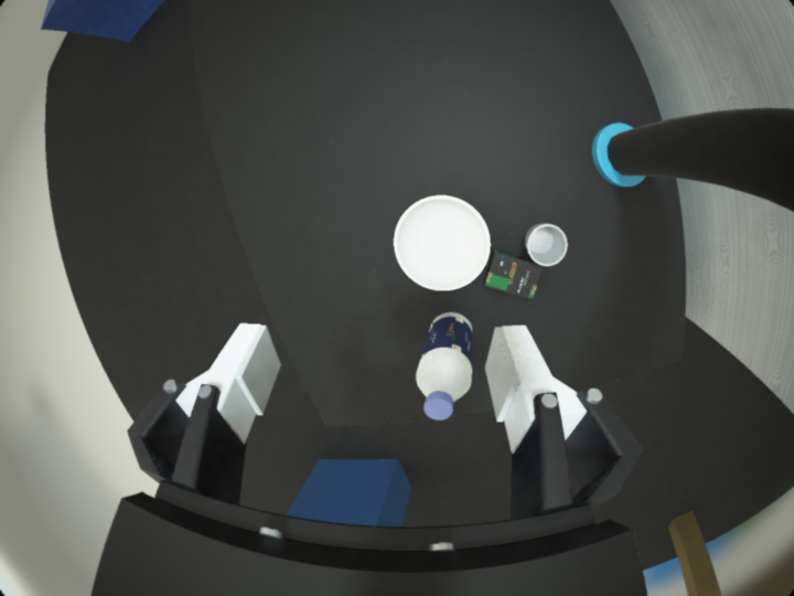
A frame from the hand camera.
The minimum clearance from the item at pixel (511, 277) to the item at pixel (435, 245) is 0.012 m.
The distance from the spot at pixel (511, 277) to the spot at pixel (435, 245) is 0.116 m.
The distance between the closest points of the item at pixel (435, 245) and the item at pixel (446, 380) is 0.050 m.
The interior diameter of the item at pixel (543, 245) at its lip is 0.049 m.
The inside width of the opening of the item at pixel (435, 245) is 0.117 m.
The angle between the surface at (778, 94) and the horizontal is 90 degrees.
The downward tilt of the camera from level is 66 degrees.
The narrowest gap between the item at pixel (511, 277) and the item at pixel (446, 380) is 0.061 m.
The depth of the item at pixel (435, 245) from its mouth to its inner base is 0.042 m.
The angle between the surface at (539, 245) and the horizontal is 1 degree.
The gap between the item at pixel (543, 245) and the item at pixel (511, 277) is 0.007 m.
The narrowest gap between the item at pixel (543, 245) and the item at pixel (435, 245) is 0.048 m.
